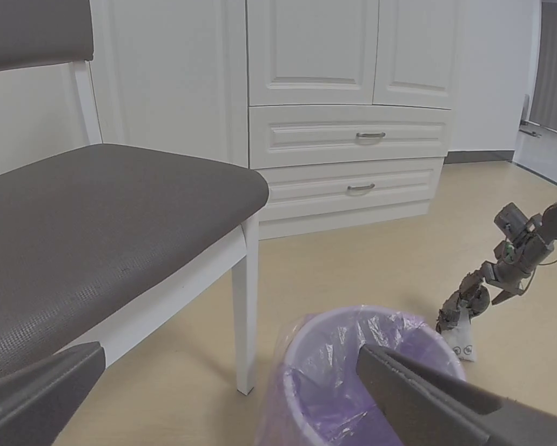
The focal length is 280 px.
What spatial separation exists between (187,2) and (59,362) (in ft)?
2.456

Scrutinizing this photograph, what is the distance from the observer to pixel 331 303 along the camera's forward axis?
0.735 meters

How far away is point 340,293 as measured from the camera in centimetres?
76.2

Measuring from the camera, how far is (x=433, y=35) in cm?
77.4

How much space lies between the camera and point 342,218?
3.389ft

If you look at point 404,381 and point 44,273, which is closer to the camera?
point 404,381

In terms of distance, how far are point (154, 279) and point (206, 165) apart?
6.91 inches

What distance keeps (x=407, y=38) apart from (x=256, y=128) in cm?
56.9

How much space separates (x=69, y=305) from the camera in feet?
0.406

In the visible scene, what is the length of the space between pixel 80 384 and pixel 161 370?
1.790ft

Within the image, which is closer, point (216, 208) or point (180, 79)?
point (216, 208)

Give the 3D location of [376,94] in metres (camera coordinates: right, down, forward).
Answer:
(0.316, -0.392, 0.819)

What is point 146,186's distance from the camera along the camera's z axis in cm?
25.6

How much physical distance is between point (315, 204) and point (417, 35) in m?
0.653

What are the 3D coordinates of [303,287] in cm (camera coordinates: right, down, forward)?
(7.2, 17.9, 77.7)

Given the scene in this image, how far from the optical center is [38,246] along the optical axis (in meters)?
0.158

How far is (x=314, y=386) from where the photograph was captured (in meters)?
0.315

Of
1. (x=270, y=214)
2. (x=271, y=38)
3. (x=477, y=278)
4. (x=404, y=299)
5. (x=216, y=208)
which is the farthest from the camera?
(x=270, y=214)

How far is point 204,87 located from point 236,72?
9.2cm

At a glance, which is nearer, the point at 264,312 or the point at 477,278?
the point at 477,278

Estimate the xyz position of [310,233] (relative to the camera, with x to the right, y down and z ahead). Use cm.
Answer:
(11.7, 3.7, 102.1)

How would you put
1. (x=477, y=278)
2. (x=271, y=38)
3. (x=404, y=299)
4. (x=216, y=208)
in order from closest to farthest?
(x=216, y=208) → (x=477, y=278) → (x=271, y=38) → (x=404, y=299)

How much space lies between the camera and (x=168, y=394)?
1.542ft
